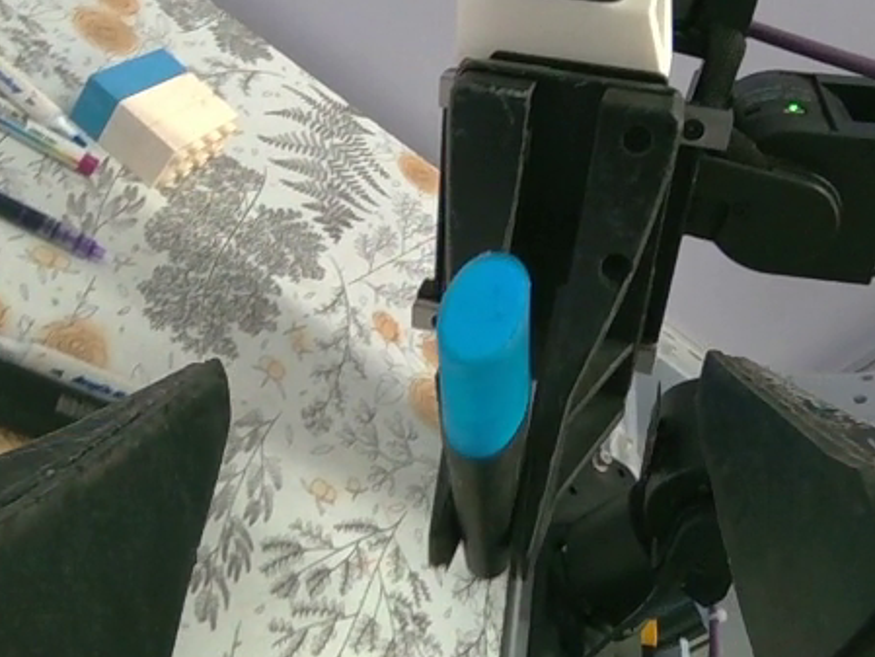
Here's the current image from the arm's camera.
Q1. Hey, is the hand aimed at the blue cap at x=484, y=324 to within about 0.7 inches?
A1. yes

